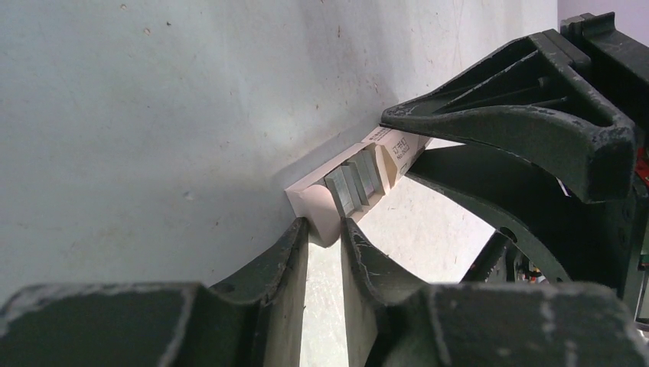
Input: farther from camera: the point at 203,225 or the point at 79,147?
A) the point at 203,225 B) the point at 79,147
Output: A
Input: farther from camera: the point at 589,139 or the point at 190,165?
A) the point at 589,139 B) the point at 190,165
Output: B
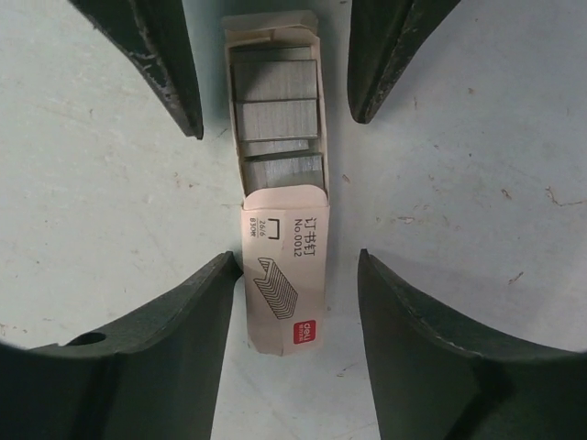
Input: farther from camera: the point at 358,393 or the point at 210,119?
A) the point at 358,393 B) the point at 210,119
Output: A
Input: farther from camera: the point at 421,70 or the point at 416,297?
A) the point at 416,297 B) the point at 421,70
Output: B
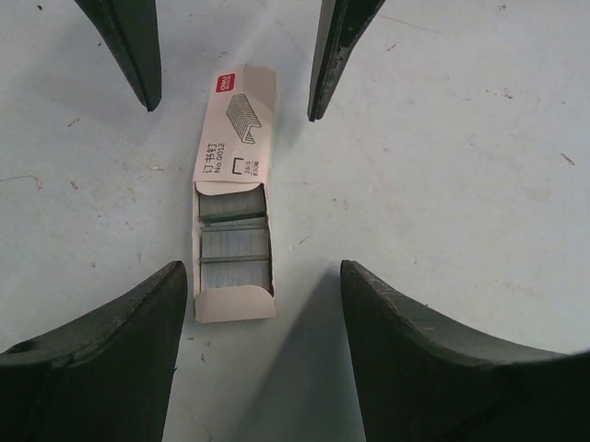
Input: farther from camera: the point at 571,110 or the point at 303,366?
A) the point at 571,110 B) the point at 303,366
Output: A
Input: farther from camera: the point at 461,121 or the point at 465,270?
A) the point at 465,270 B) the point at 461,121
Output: B
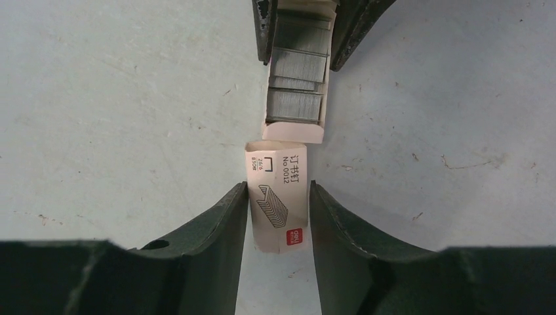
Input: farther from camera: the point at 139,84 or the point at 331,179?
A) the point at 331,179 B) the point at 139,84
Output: A
